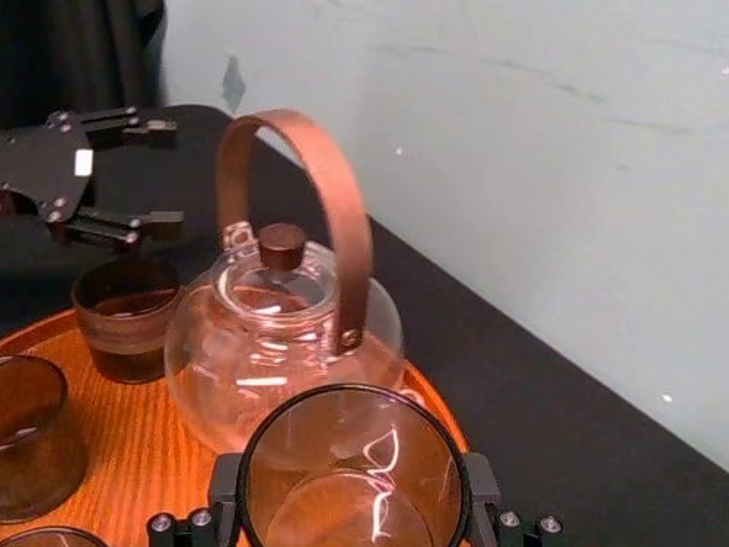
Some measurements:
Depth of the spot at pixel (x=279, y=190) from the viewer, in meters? 0.623 meters
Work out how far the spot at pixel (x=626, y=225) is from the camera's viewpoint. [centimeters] 37.3 centimeters
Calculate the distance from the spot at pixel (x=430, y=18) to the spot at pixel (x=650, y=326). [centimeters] 28.3 centimeters
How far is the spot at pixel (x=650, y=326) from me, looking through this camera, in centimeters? 37.6 centimeters
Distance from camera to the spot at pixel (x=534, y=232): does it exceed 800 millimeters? no
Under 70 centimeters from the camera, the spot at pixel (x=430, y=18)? yes
